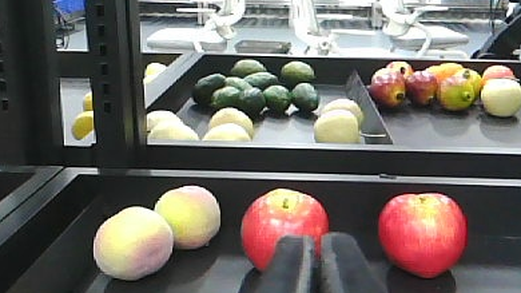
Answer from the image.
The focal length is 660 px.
Input: Quick one: the bright pink-red apple at column 420, row 226 narrower than 0.048 metres? Answer yes or no.
Output: no
Input: The camera is staying still. Which way should the bright pink-red apple at column 420, row 226 move so it's centred from side to side in the photo?
Output: left
